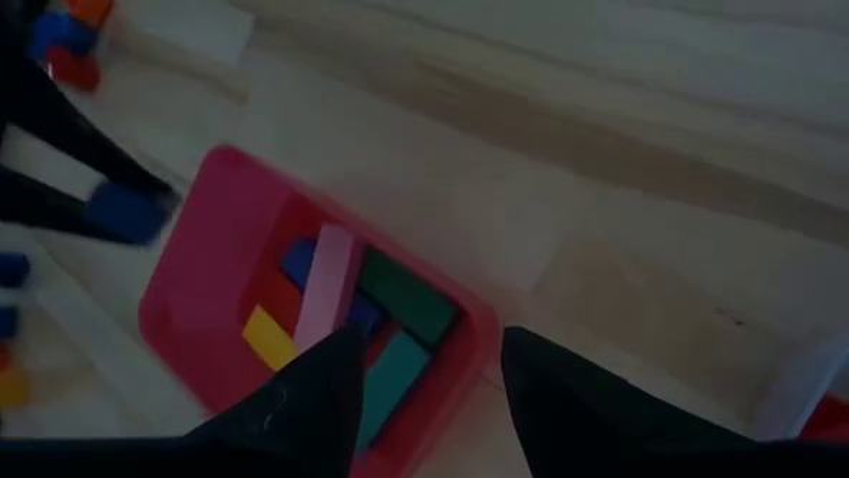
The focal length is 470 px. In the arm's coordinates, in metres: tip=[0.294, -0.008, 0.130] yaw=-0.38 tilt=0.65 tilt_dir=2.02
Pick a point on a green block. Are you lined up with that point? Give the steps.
Green block: pixel (416, 306)
Going straight down, the gripper lands at: (555, 313)
Offset right in the image ≈ -0.071 m
Offset up in the image ≈ 0.003 m
Image right, in the arm's axes = (cos(yaw), sin(yaw)) = (cos(-0.38), sin(-0.38)) = (0.929, -0.371)
Image up, in the arm's axes = (-sin(yaw), cos(yaw)) = (0.371, 0.929)
Move = offset right × image right + offset up × image up = -0.071 × (0.929, -0.371) + 0.003 × (0.371, 0.929) = (-0.065, 0.029) m
Goal = tip + move = (0.294, -0.008) + (-0.065, 0.029) = (0.229, 0.021) m
Length of the move = √((-0.065)² + 0.029²) = 0.071 m
Lined up (within 0.02 m)? 0.071 ≥ 0.02, so no
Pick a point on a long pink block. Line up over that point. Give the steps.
Long pink block: pixel (337, 256)
Going straight down, the gripper lands at: (555, 313)
Offset right in the image ≈ -0.116 m
Offset up in the image ≈ 0.031 m
Image right, in the arm's axes = (cos(yaw), sin(yaw)) = (cos(-0.38), sin(-0.38)) = (0.929, -0.371)
Image up, in the arm's axes = (-sin(yaw), cos(yaw)) = (0.371, 0.929)
Move = offset right × image right + offset up × image up = -0.116 × (0.929, -0.371) + 0.031 × (0.371, 0.929) = (-0.096, 0.072) m
Goal = tip + move = (0.294, -0.008) + (-0.096, 0.072) = (0.198, 0.064) m
Length of the move = √((-0.096)² + 0.072²) = 0.120 m
Lined up before the move (within 0.02 m)? 0.120 ≥ 0.02, so no
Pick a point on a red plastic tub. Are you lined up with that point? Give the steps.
Red plastic tub: pixel (251, 208)
Going straight down, the gripper lands at: (555, 313)
Offset right in the image ≈ -0.198 m
Offset up in the image ≈ 0.066 m
Image right, in the arm's axes = (cos(yaw), sin(yaw)) = (cos(-0.38), sin(-0.38)) = (0.929, -0.371)
Image up, in the arm's axes = (-sin(yaw), cos(yaw)) = (0.371, 0.929)
Move = offset right × image right + offset up × image up = -0.198 × (0.929, -0.371) + 0.066 × (0.371, 0.929) = (-0.159, 0.135) m
Goal = tip + move = (0.294, -0.008) + (-0.159, 0.135) = (0.135, 0.127) m
Length of the move = √((-0.159)² + 0.135²) = 0.209 m
Lined up (within 0.02 m)? 0.209 ≥ 0.02, so no
